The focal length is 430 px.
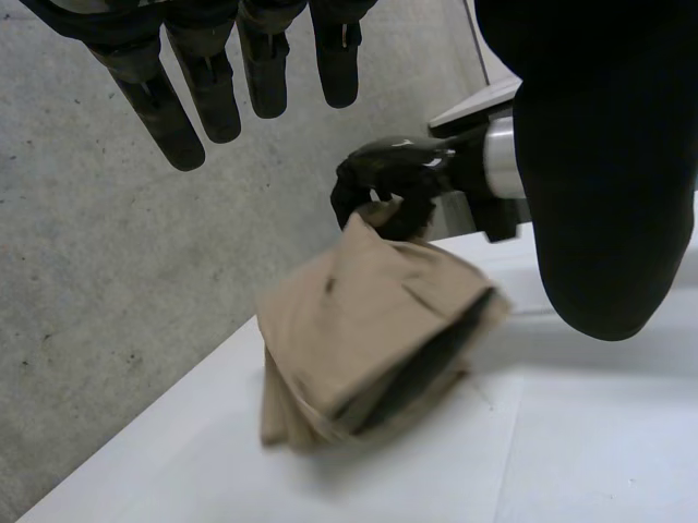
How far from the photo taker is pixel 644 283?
0.254 m

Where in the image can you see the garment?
(360,349)

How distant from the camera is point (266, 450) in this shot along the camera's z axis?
0.435 m

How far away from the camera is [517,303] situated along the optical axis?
20.05 inches

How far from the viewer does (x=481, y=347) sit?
0.455m

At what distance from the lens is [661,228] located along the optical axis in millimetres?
235

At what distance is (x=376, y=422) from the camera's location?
379 millimetres

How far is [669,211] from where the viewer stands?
230 millimetres

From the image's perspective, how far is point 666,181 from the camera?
0.221 metres
